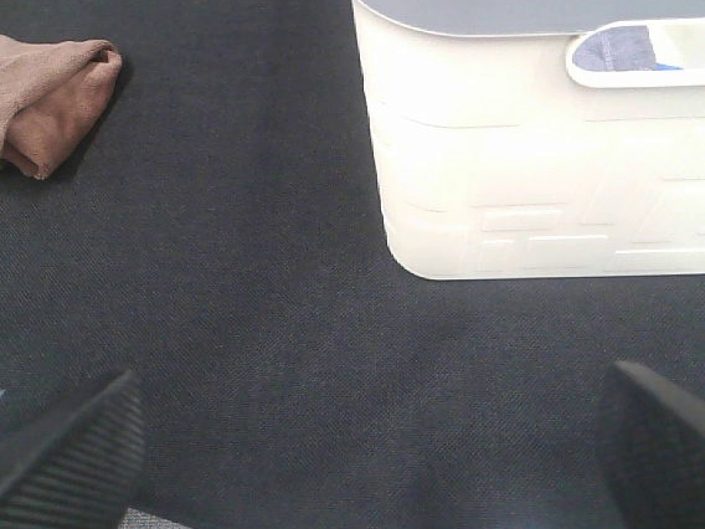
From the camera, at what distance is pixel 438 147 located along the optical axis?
0.28 meters

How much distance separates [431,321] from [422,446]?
7.7 centimetres

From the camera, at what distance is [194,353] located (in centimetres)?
37.7

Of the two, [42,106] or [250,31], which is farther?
[250,31]

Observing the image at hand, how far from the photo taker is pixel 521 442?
0.34 m

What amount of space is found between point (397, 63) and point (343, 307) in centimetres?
18.6

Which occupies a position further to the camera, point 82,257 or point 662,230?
point 82,257

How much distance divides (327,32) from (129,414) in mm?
481

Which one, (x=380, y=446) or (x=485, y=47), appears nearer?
(x=485, y=47)

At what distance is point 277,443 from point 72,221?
213mm

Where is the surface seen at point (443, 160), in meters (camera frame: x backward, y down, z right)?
(-0.286, -0.048, 0.042)

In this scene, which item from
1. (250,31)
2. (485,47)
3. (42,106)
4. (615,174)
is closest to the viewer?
(485,47)

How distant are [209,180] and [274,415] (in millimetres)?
181

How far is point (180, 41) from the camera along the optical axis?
0.53 meters

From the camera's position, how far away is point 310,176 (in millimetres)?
447

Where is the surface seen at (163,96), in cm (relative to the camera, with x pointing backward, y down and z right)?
(-49.2, -13.3, -14.9)

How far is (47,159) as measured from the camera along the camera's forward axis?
1.437ft

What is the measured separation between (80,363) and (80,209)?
11.7 cm

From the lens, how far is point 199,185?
44.5 centimetres

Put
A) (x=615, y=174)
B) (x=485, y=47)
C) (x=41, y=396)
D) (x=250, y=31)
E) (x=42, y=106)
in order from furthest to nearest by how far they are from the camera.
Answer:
(x=250, y=31) → (x=42, y=106) → (x=41, y=396) → (x=615, y=174) → (x=485, y=47)

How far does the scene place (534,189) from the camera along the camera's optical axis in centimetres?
30.7

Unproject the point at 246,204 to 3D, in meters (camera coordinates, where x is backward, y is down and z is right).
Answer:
(-0.435, -0.042, -0.074)

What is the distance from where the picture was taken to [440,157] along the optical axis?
285mm
